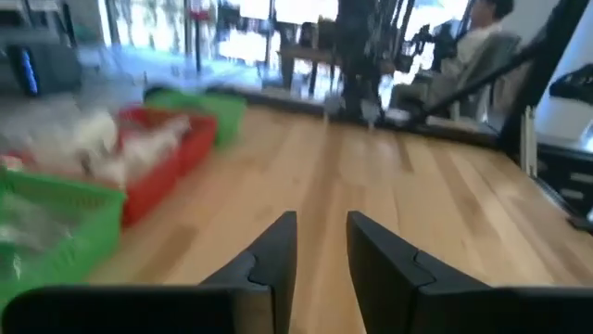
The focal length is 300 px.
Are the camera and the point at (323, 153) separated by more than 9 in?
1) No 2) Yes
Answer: 2
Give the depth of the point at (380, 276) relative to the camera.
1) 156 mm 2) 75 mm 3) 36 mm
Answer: 2
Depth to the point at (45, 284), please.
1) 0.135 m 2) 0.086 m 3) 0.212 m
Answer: 3
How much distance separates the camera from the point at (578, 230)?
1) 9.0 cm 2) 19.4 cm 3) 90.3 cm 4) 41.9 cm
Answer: 4
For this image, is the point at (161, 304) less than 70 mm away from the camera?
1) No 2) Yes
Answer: 2
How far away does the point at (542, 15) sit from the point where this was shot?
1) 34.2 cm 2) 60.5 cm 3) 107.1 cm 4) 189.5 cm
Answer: 2
